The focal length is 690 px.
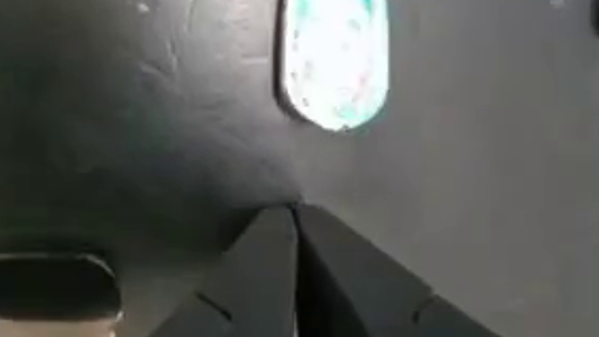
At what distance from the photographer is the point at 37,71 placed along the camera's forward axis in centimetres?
9.4

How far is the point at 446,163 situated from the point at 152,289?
2.11 inches

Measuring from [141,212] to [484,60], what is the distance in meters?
0.06

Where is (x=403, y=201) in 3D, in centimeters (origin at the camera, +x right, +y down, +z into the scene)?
(1.7, 0.5, 12.1)

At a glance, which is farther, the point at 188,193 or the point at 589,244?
the point at 589,244

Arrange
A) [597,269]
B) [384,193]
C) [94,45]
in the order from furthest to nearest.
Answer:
[597,269] → [384,193] → [94,45]

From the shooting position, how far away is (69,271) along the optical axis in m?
0.10

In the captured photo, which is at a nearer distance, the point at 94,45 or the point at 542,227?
the point at 94,45

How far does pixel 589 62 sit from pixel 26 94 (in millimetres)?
95

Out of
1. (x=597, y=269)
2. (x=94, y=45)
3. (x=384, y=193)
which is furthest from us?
(x=597, y=269)

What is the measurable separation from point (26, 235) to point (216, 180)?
3.0cm

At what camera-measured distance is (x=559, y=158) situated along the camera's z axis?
0.425 feet

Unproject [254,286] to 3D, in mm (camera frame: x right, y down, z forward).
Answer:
(-5, 13, 76)

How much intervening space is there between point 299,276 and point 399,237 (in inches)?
1.44

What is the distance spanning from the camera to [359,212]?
0.12 metres

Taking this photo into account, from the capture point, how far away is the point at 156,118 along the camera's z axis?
0.10 meters

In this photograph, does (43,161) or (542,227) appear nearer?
(43,161)

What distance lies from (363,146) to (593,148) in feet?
0.15

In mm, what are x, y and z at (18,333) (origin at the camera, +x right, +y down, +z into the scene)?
(-43, 25, 103)

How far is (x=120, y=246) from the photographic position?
0.11 metres

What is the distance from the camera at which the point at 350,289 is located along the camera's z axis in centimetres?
7.8

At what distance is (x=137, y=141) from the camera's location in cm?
10.2

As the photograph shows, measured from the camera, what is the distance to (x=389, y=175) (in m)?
0.12
